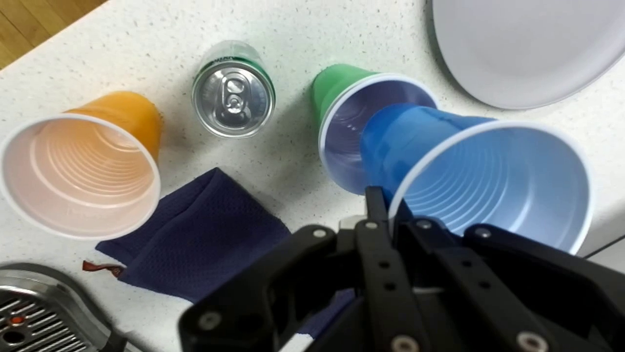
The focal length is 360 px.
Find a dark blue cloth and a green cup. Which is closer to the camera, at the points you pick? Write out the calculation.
Dark blue cloth: at (209, 231), depth ≈ 38.3 cm
Green cup: at (359, 87), depth ≈ 22.5 cm
Comparison: 22.5 < 38.3
Closer: green cup
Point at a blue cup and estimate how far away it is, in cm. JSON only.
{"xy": [476, 170], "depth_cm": 20.6}
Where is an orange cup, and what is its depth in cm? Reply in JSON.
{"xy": [81, 179], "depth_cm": 28.0}
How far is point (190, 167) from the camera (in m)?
0.361
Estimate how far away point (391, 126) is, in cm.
19.8
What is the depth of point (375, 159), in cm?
19.3
